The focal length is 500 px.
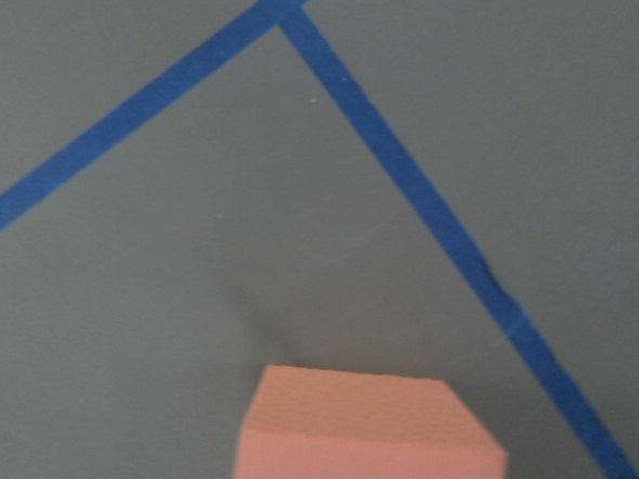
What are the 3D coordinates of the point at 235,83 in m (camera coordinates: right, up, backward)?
(-0.030, 0.055, -0.178)

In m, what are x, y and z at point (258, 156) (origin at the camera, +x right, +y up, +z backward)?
(-0.022, 0.029, -0.178)

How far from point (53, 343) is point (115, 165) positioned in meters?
0.07

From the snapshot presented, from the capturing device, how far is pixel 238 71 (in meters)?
0.18

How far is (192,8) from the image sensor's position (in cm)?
17.8

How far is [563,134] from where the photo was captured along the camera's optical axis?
17.8cm

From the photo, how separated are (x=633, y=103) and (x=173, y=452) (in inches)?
8.07

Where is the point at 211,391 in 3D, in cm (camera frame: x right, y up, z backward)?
(-3.9, -5.4, -18.0)

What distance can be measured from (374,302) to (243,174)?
65mm

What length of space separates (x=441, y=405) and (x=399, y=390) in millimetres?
17

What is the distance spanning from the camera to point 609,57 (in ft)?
0.58

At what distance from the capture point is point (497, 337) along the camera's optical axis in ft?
0.59

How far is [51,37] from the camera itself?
7.01 inches

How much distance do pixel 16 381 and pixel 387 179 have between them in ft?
0.49

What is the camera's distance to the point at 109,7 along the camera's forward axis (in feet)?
0.58

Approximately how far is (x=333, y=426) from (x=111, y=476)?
0.11m

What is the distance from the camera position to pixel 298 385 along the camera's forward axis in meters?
0.15

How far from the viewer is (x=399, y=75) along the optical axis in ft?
0.58
